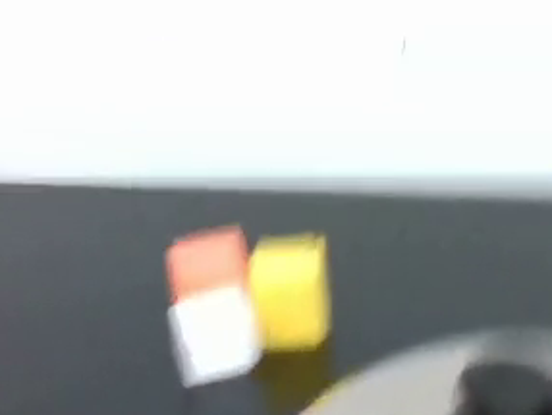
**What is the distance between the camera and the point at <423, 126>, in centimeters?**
65.3 centimeters

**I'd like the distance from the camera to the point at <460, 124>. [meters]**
0.646 meters

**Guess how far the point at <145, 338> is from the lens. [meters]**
0.540 meters

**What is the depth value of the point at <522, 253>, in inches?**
22.2 inches

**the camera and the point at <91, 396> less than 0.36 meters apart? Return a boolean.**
False

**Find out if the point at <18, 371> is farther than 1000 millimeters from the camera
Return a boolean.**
False

